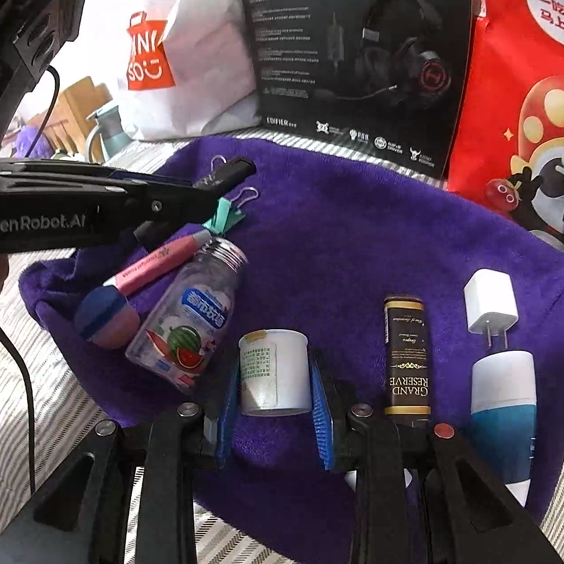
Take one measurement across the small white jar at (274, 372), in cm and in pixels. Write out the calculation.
Physical size: about 2.6 cm
Edge pixels: (240, 373), (308, 372)
Apparent size = sqrt((308 - 240)^2 + (373 - 372)^2) = 68 px
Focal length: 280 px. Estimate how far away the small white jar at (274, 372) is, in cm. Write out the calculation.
Depth = focal length * physical size / apparent size = 280 * 2.6 / 68 = 10.7 cm
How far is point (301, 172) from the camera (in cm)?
19.5
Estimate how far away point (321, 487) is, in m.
0.10
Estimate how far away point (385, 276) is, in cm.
15.8
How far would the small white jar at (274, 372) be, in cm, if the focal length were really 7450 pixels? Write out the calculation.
Depth = focal length * physical size / apparent size = 7450 * 2.6 / 68 = 284.9 cm
